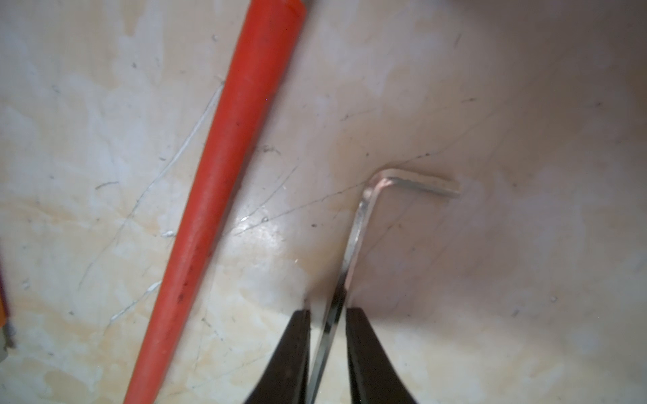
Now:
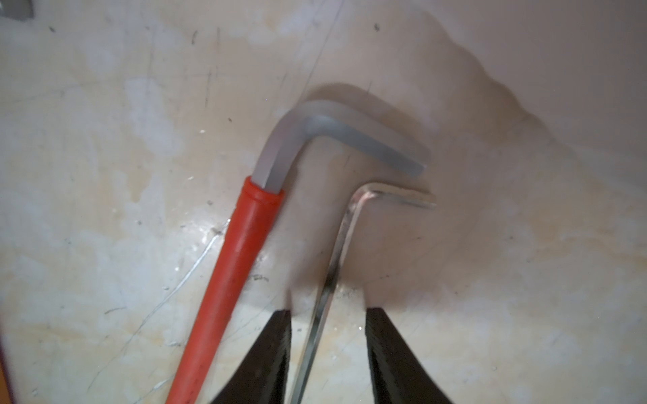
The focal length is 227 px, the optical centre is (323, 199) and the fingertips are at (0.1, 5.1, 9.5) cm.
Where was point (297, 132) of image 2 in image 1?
out of view
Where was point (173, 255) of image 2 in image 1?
[171, 112]
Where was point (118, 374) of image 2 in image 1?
[111, 269]
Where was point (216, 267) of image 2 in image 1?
[217, 114]
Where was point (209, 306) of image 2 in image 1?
[206, 174]
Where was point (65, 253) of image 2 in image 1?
[54, 105]
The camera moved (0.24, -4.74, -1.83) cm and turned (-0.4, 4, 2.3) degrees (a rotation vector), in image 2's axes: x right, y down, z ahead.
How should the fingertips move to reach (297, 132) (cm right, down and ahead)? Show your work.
Match in image 1: out of view, so can't triangulate
Depth by eye ≈ 7.8 cm
Right of the camera = (x - centre x) * depth / focal length = (297 - 323) * 7.8 / 227 = -0.9 cm
Down from the camera = (y - centre y) * depth / focal length = (132 - 199) * 7.8 / 227 = -2.3 cm
From the fingertips = (right, down, depth) - fingertips = (-0.9, -2.3, 7.8) - (0.1, 5.1, 9.5) = (-1.0, -7.4, -1.7) cm
Between the fingers? no
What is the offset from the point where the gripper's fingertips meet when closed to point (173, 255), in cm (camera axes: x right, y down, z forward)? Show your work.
Match in image 1: (171, 112)
Lens distortion: small
Corrected for the turn = (171, 112) rotated by (0.4, -4, -2.3) degrees = (143, 112)
Parallax in y = 112 - 255 = -143 px
Pixels from centre = 112 - 199 = -87 px
Depth = (focal length * move down - pixels from centre * move ahead) / parallax = (227 * (-4.74) - (-87) * (-1.83)) / (-143) = (-1075.98 - 159.21) / (-143) = -1235.19 / (-143) = 8.6 cm
Right of the camera ≈ -5.8 cm
Down from the camera ≈ 2.0 cm
From the fingertips = (right, down, depth) - fingertips = (-5.8, 2.0, 8.6) - (0.1, 5.1, 9.5) = (-5.9, -3.1, -0.9) cm
Between the fingers? no
